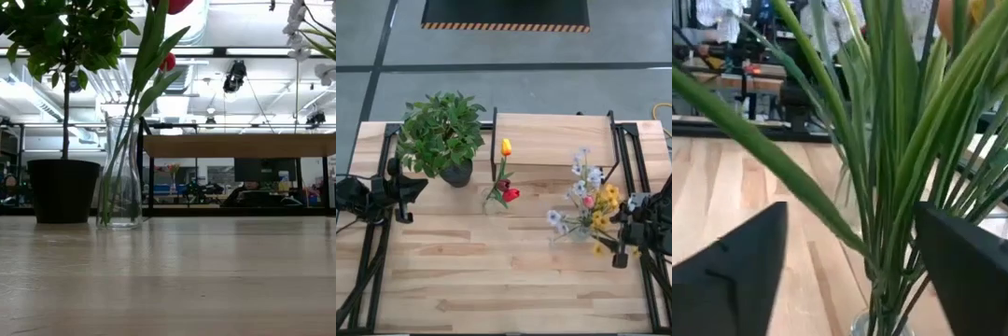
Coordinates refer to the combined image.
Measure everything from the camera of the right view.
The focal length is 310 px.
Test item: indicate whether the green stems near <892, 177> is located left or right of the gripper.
right

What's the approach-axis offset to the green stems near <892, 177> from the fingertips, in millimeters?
16 mm

